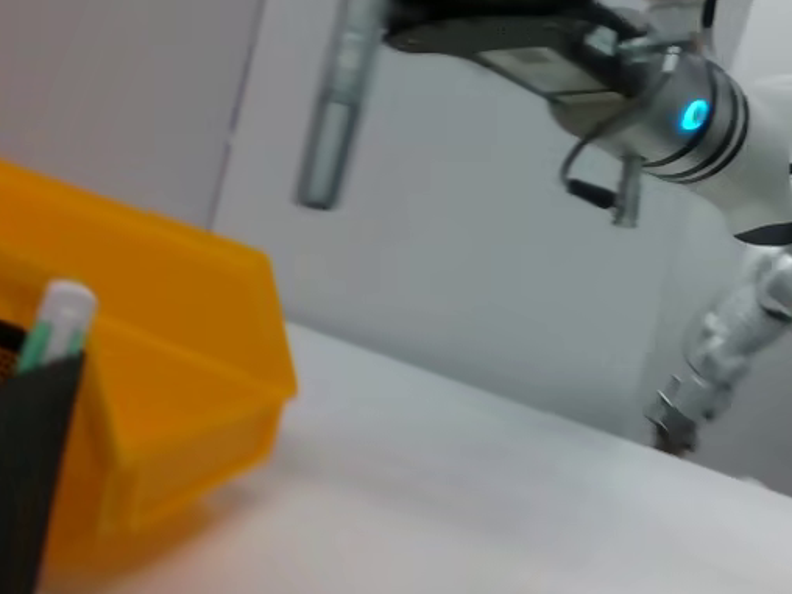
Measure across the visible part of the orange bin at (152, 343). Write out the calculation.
Real size: about 18.9 cm
Edge pixels: (74, 187), (197, 524)
Size in the image = sqrt((197 - 74)^2 + (524 - 187)^2) = 359 px
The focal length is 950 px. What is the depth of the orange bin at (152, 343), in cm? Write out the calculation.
Distance = focal length * real size / size in the image = 950 * 18.9 / 359 = 50.0 cm
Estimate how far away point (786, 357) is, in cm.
225.0
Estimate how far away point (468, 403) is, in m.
0.741
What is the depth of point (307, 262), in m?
0.836
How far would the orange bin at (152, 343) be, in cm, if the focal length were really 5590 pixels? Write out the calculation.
Distance = focal length * real size / size in the image = 5590 * 18.9 / 359 = 294.3 cm
